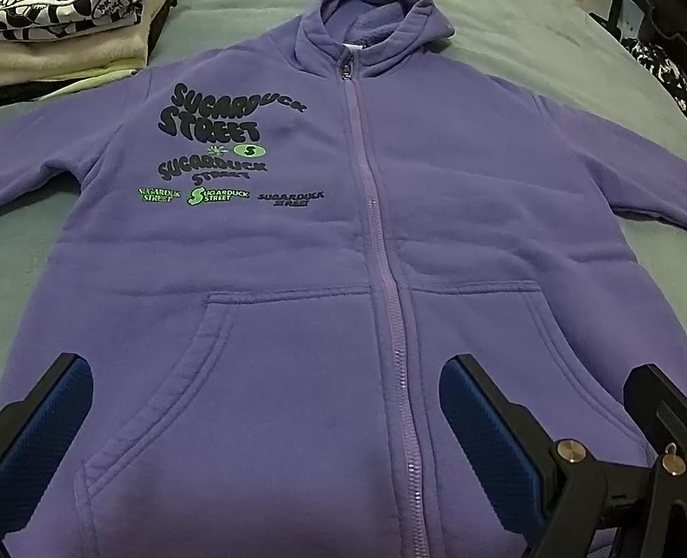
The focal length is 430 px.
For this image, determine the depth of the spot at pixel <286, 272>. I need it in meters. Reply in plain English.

The spot at pixel <286, 272> is at a depth of 0.281 m.

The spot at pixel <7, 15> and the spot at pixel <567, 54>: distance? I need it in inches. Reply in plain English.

In the real scene, the spot at pixel <7, 15> and the spot at pixel <567, 54> are separated by 32.3 in, point to point.

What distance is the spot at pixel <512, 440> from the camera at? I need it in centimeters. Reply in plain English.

Seen from the camera, the spot at pixel <512, 440> lies at a depth of 8.2 cm.

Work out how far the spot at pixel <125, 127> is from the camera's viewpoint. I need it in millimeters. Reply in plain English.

The range from the camera to the spot at pixel <125, 127> is 335 mm.

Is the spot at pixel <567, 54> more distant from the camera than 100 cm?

nope

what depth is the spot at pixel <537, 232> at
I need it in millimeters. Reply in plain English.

The spot at pixel <537, 232> lies at roughly 330 mm from the camera.

